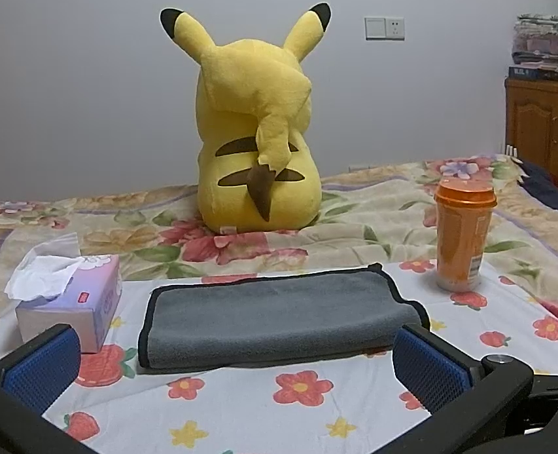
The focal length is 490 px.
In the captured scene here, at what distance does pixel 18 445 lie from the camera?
0.06 m

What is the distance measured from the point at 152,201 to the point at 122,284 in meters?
0.46

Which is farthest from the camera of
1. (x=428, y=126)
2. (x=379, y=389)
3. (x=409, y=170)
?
(x=428, y=126)

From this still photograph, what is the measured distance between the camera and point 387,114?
1927 millimetres

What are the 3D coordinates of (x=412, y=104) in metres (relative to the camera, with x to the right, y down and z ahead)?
(0.559, -0.502, 1.928)

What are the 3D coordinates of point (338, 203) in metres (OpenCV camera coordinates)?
(0.127, -0.050, 1.037)

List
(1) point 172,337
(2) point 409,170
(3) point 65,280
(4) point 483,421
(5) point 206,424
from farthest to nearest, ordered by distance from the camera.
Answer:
(2) point 409,170 → (3) point 65,280 → (1) point 172,337 → (5) point 206,424 → (4) point 483,421

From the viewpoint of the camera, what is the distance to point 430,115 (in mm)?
1954

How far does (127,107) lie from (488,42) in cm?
154.5

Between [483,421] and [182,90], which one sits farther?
[182,90]

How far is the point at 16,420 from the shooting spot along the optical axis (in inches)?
2.69

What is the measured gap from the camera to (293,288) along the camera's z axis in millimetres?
614

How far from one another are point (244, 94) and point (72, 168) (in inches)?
48.60

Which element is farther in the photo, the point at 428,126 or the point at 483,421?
the point at 428,126

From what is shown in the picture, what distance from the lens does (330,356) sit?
0.48 m

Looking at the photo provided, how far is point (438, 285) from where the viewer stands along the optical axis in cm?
62.2

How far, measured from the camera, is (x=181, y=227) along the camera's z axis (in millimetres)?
936

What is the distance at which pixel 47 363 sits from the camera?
0.11 metres

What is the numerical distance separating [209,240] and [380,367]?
0.44 metres

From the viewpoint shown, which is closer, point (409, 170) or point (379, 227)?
point (379, 227)

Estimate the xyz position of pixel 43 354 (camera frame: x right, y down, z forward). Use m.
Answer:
(-0.060, 0.033, 0.111)

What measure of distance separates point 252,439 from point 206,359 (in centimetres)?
11.3

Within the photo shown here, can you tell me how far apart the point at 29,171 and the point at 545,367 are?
6.131 feet
